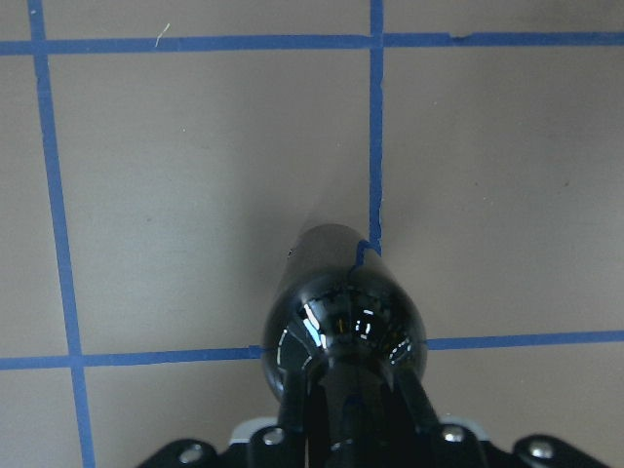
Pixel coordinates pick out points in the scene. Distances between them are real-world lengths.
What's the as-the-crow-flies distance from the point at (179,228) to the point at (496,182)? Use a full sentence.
The Euclidean distance from the point at (179,228) to the point at (496,182) measures 24.9 cm.
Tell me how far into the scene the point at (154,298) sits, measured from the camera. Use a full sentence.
The z-distance from the camera to the point at (154,298) is 35.7 cm.
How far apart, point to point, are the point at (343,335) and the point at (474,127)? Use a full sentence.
Taking depth into account, the point at (343,335) and the point at (474,127) are 23.0 cm apart.
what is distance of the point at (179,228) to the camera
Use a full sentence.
The range from the camera to the point at (179,228) is 34.8 cm.
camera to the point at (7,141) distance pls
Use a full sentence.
Looking through the camera, the point at (7,141) is about 33.0 cm away.
